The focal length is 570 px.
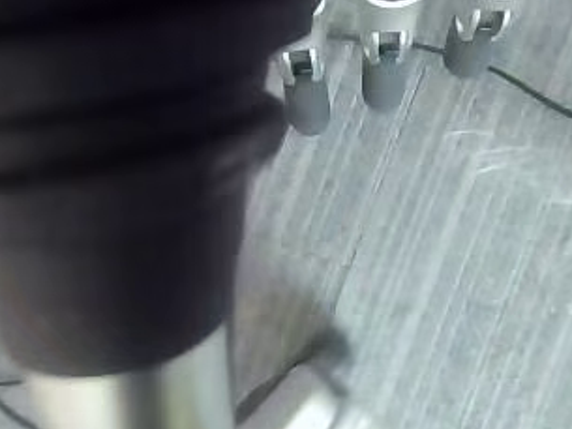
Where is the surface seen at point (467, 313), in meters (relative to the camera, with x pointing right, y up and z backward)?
(0.189, -0.102, -0.588)

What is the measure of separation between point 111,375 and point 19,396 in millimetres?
685

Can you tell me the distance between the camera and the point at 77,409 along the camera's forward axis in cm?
6.7

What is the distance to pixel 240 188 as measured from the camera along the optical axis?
67 mm

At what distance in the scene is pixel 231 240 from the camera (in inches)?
2.69

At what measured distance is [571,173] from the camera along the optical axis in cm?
56.5

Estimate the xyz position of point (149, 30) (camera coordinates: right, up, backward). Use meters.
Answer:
(-0.013, 0.017, -0.053)

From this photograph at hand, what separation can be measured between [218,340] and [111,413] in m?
0.01

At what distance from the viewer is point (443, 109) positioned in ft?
1.91

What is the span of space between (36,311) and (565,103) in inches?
23.96

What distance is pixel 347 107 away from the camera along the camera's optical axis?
0.60m

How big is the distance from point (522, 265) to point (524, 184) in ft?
0.27

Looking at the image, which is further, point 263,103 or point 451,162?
point 451,162

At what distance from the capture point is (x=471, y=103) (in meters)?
0.58

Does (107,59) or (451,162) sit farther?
(451,162)

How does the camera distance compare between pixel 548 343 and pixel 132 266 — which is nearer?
pixel 132 266

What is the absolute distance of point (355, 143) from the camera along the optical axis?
0.60 m

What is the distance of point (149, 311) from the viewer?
0.06 meters

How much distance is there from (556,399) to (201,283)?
61.7 centimetres

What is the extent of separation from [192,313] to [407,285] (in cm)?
55.1

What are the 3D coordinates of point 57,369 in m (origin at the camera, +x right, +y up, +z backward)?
(-0.025, -0.017, -0.065)
